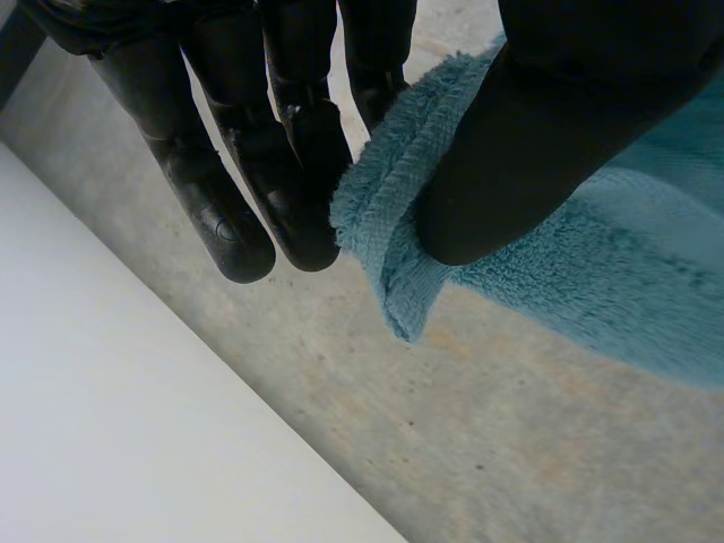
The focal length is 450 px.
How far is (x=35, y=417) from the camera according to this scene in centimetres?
50.6

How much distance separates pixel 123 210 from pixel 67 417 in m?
0.427

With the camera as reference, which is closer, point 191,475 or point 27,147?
point 191,475

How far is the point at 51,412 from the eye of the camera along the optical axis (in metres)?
0.520

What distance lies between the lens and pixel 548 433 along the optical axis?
1.607 ft

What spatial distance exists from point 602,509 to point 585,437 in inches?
2.83

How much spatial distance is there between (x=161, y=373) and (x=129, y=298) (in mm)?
182

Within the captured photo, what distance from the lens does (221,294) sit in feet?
2.285

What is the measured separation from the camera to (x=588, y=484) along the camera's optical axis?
1.529 ft

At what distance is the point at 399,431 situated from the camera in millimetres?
551

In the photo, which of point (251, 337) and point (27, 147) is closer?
point (251, 337)

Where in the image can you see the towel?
(587, 284)

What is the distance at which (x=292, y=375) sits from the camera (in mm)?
623

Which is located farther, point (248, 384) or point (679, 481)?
point (248, 384)

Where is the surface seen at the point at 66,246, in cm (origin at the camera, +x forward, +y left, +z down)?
(79.8, 53.8, -5.3)

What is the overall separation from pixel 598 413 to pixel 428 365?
19.4cm

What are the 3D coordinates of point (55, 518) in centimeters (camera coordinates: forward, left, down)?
(43.6, 30.4, 24.1)

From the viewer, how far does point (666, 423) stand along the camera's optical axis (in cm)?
45.2
